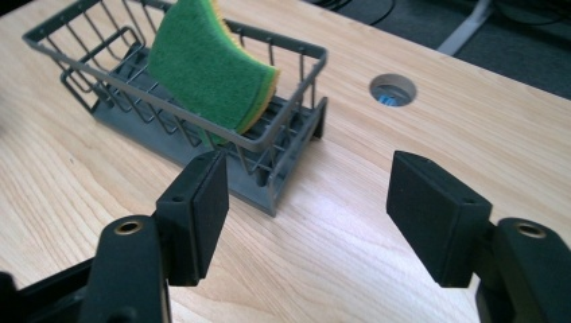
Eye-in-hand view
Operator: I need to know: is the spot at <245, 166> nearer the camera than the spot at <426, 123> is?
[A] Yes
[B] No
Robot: A
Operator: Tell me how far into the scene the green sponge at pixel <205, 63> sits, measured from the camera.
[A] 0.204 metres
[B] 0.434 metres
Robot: A
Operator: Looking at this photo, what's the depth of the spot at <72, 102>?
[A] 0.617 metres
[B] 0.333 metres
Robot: B
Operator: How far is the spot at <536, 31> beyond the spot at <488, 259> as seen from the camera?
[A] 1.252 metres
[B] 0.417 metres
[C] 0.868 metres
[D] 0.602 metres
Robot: A
